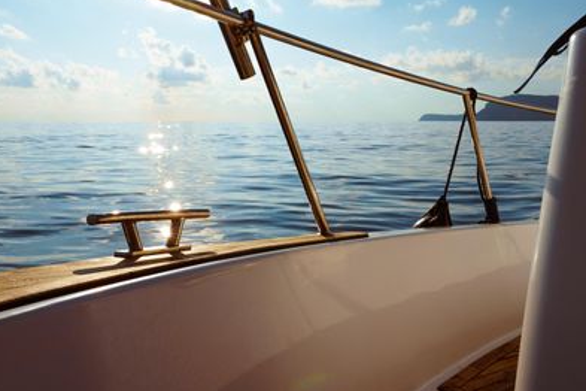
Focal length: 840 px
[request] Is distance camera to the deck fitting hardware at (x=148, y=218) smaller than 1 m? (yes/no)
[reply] No.
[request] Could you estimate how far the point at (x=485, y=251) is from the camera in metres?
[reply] Around 2.28 m.
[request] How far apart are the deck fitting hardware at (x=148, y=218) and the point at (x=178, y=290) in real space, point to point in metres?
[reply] Around 0.17 m.
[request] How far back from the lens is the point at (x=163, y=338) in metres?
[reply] Around 1.51 m.
